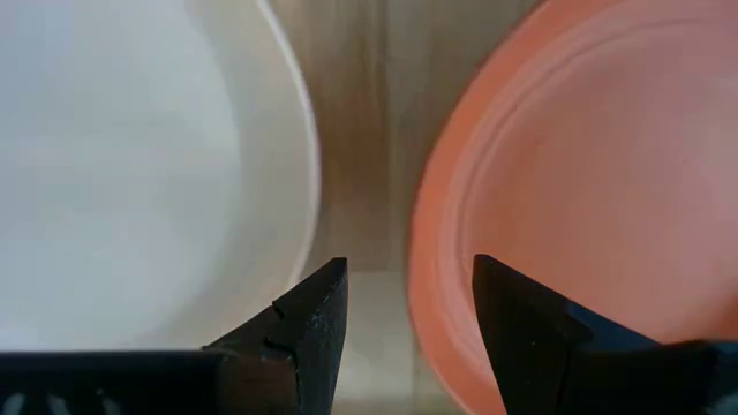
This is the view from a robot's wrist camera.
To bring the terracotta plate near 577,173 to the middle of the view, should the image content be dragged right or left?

Left

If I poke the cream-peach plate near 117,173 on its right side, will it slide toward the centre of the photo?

No

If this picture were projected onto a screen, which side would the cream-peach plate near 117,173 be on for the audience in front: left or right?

Left

